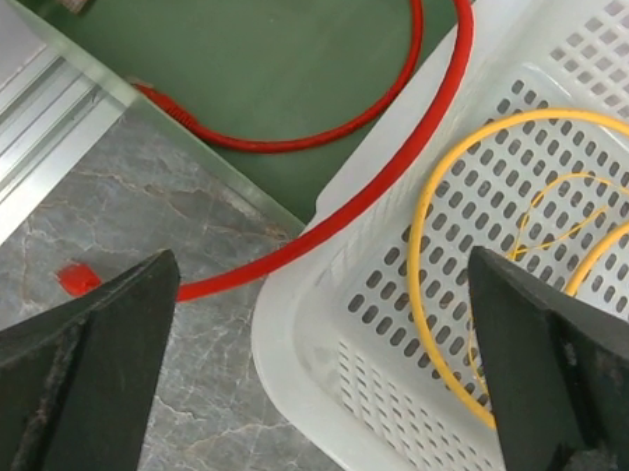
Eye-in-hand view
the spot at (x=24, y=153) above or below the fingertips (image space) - above
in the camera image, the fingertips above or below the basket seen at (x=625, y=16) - below
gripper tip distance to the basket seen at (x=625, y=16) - 0.22 m
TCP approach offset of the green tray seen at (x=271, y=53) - 0.18 m
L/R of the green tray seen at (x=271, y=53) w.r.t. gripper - left
